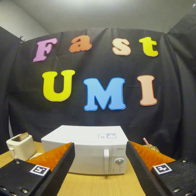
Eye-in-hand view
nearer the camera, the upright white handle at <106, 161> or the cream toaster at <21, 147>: The upright white handle
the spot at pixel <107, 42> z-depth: 36.2 inches
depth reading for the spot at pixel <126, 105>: 34.2 inches
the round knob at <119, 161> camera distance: 15.3 inches
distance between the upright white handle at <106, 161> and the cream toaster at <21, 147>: 19.5 inches
